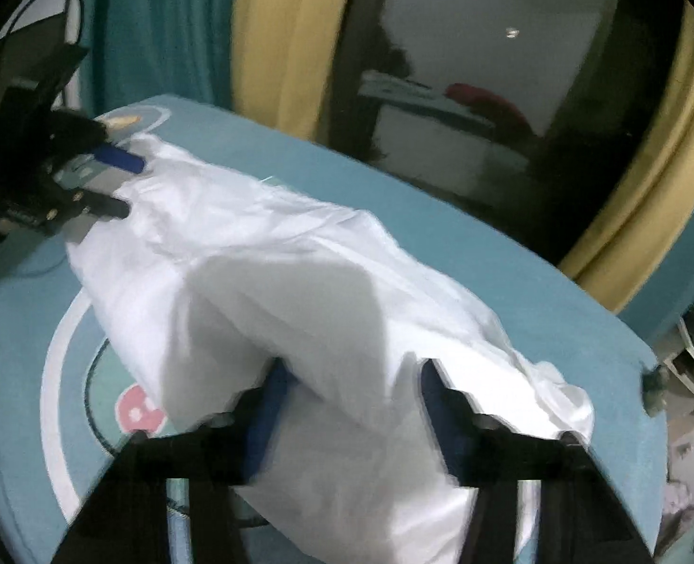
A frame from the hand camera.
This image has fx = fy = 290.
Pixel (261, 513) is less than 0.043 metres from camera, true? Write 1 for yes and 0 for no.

0

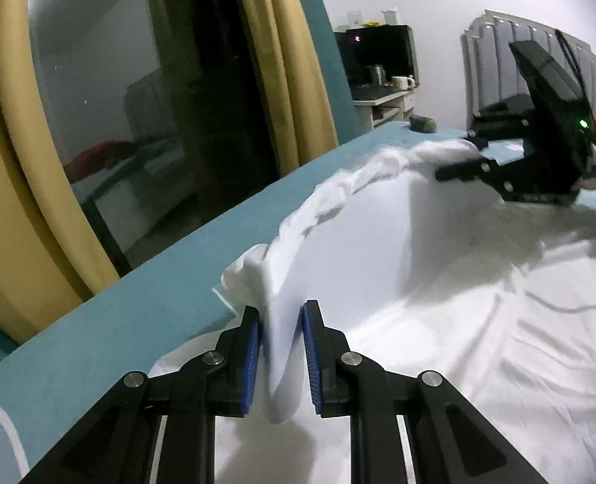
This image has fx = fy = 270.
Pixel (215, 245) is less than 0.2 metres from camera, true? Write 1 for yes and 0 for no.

0

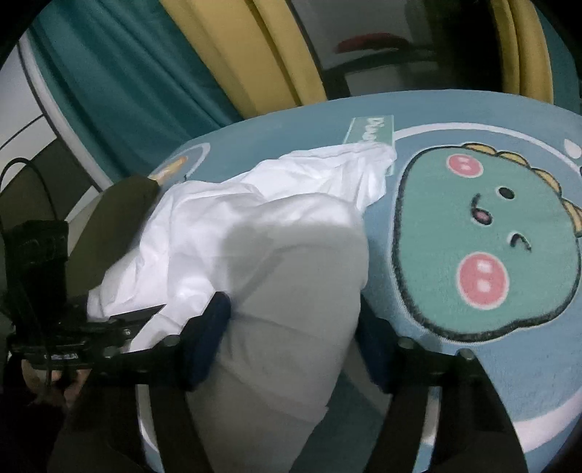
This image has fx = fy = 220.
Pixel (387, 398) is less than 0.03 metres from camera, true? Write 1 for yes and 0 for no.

0

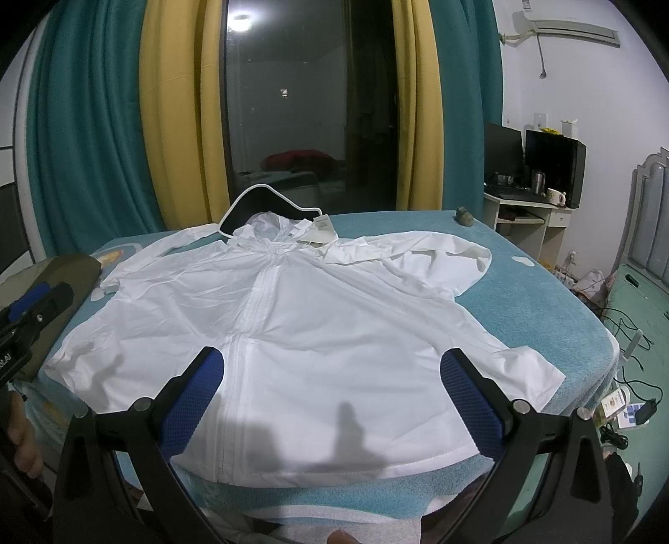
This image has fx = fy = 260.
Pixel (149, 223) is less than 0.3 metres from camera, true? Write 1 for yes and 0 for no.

0

